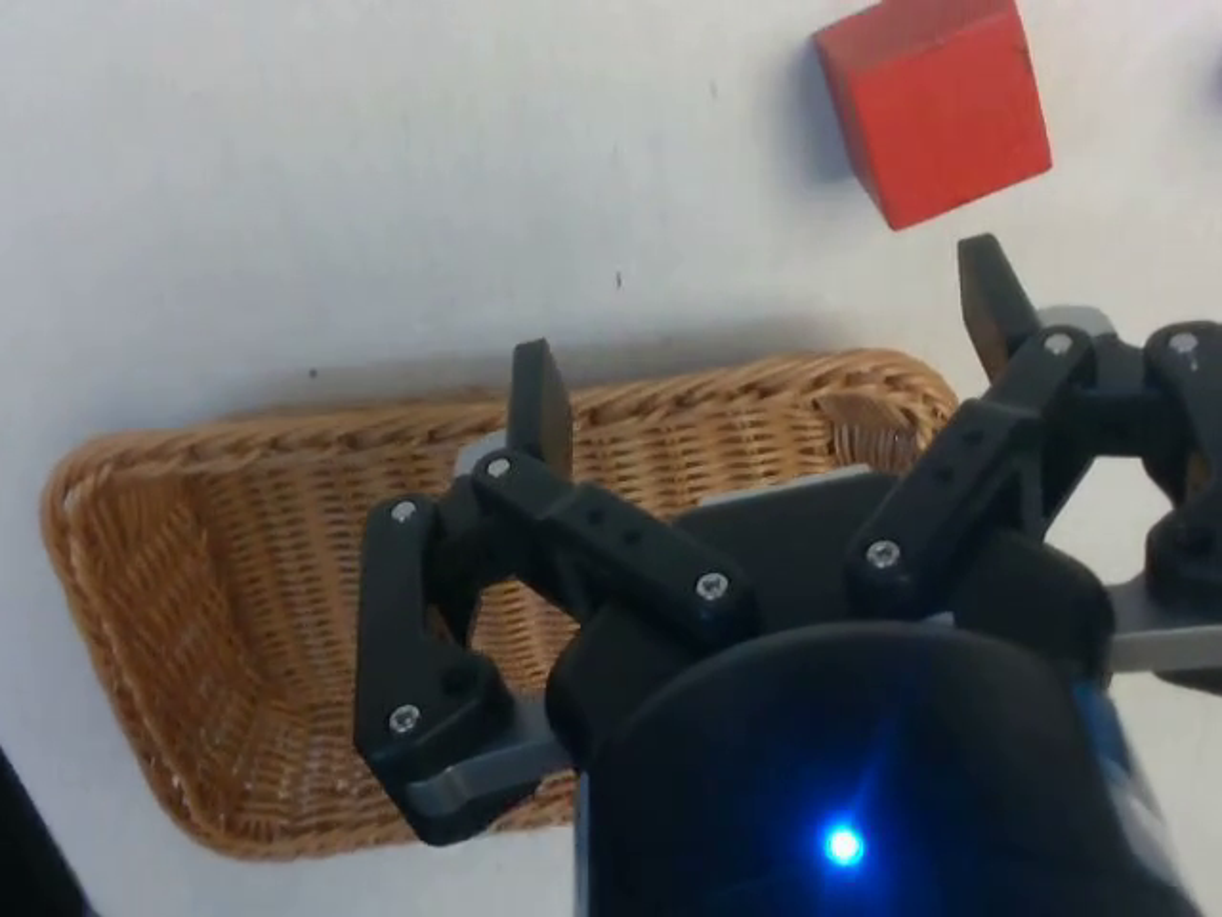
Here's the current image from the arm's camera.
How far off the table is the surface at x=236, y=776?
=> 4.7 centimetres.
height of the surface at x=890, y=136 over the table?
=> 5.0 centimetres.
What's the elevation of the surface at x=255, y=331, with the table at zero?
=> 0.0 centimetres.
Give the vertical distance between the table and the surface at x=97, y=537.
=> 5.6 centimetres.
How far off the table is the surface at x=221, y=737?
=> 4.1 centimetres.
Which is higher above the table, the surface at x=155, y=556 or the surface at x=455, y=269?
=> The surface at x=155, y=556.
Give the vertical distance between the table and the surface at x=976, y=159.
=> 5.1 centimetres.
